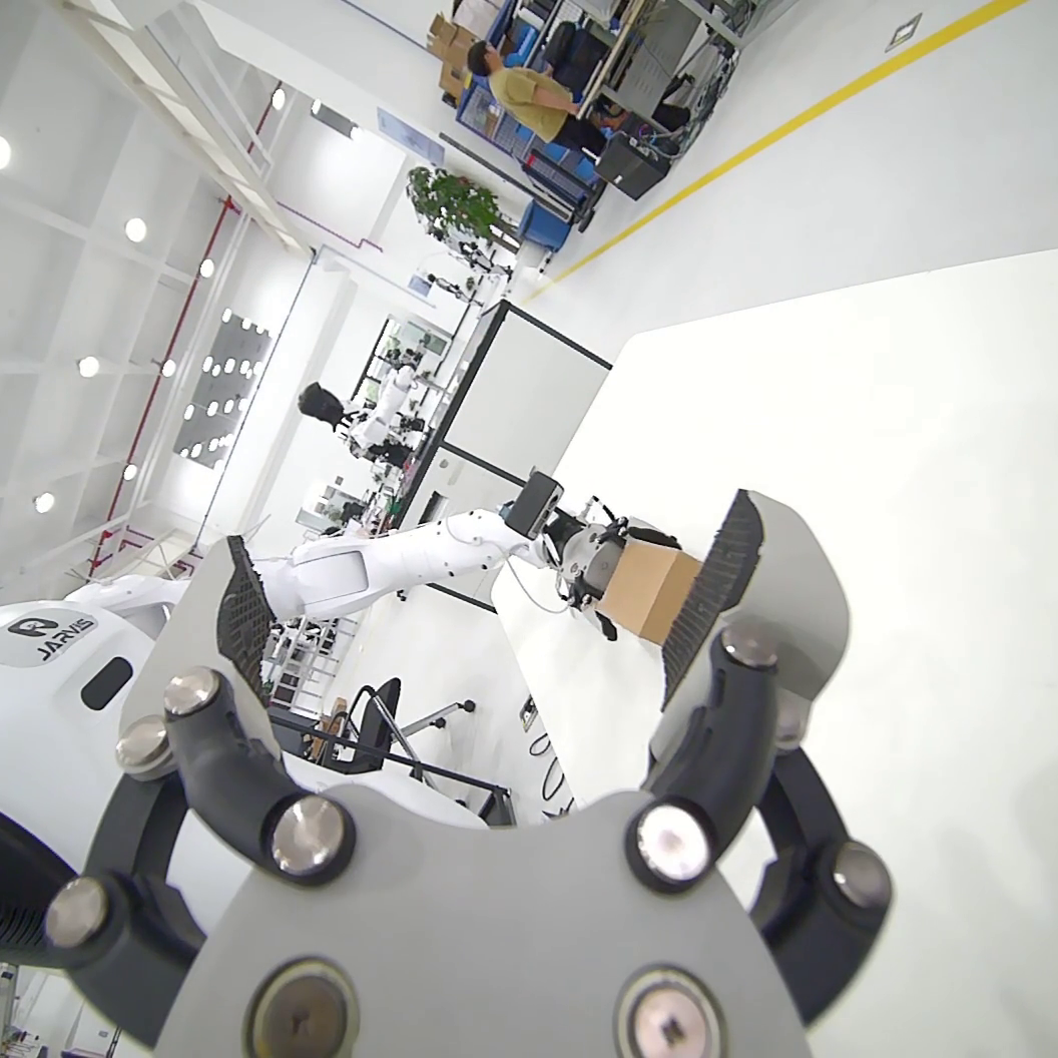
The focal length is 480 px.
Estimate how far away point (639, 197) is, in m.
3.804
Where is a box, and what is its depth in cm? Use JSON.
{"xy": [652, 578], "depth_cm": 40.3}
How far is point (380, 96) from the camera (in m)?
4.156
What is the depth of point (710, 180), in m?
2.736
